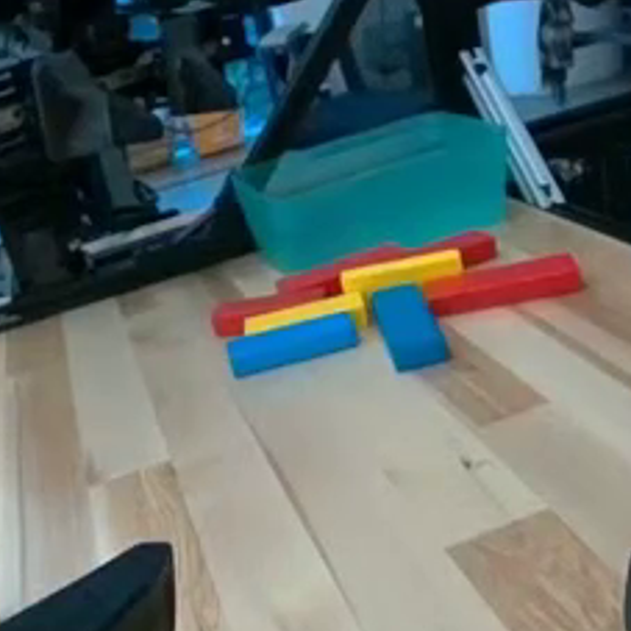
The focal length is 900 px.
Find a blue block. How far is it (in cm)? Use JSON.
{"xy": [284, 346], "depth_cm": 45.6}
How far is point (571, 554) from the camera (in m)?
0.297
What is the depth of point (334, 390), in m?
0.416
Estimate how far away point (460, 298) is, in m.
0.460
